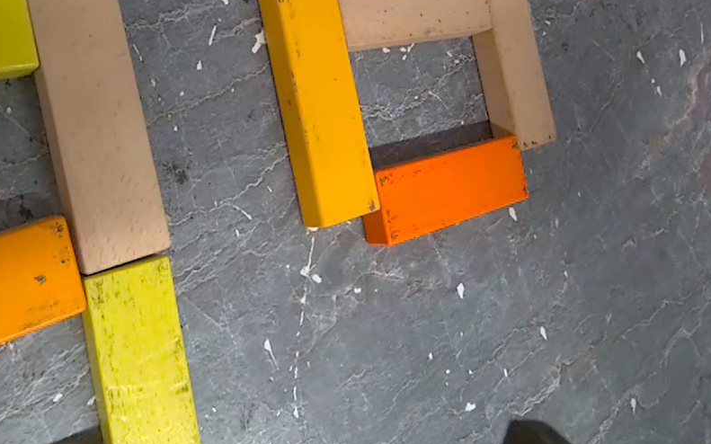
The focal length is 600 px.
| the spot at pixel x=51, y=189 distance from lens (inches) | 7.1 |
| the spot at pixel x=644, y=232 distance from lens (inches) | 15.5 |
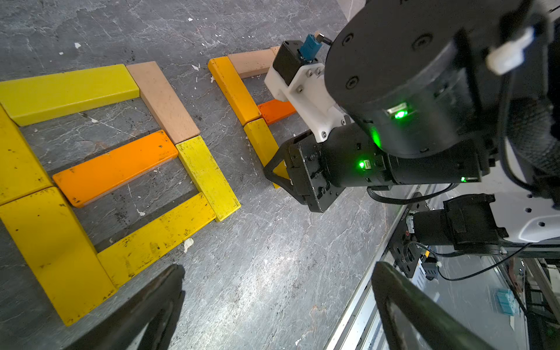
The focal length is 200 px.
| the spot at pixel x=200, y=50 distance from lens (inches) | 10.6 |
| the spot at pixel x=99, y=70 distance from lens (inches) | 7.3 |
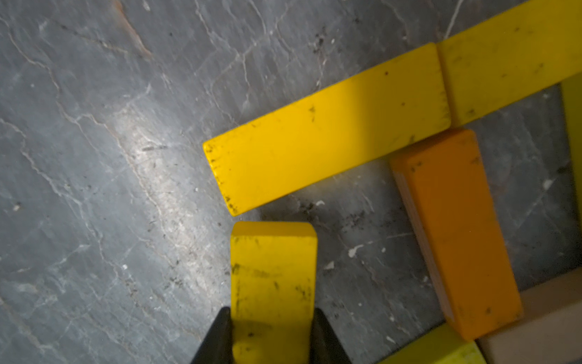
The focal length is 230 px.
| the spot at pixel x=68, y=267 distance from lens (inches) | 4.0 |
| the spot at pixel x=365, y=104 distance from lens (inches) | 3.5 |
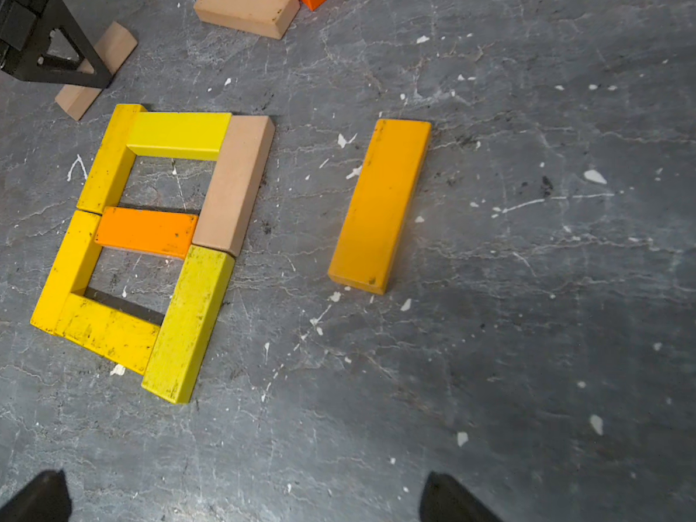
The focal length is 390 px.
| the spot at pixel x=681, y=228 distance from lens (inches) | 8.3 |
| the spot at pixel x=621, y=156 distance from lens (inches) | 8.9 |
